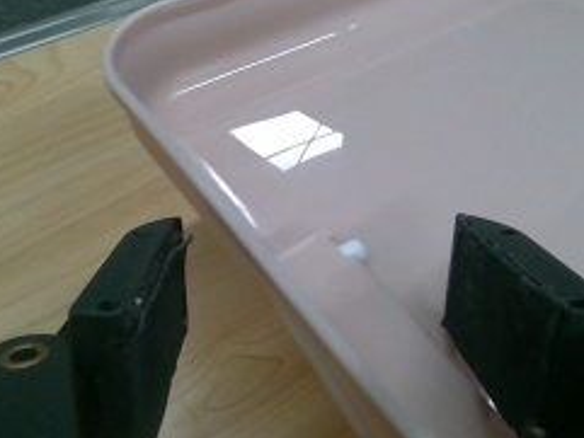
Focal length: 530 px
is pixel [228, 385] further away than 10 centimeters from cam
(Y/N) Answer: Y
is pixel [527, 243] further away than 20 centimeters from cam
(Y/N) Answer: N
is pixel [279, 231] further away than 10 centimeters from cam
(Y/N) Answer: Y
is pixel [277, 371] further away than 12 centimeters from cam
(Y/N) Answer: Y
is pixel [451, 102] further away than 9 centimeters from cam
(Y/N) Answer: Y
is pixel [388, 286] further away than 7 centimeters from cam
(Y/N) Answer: Y
